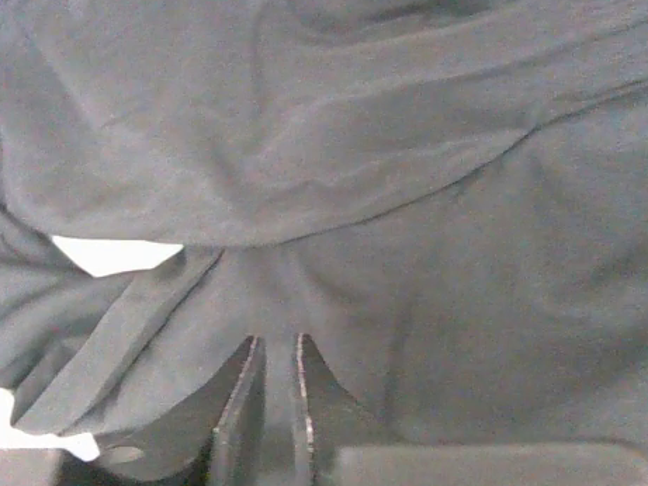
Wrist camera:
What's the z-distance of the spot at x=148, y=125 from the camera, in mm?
255
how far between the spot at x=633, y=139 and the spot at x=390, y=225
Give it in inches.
3.2
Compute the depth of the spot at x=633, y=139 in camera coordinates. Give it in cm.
17.1
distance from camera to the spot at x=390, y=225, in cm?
20.7
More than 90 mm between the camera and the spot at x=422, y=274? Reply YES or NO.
YES
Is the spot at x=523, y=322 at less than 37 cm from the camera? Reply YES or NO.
YES
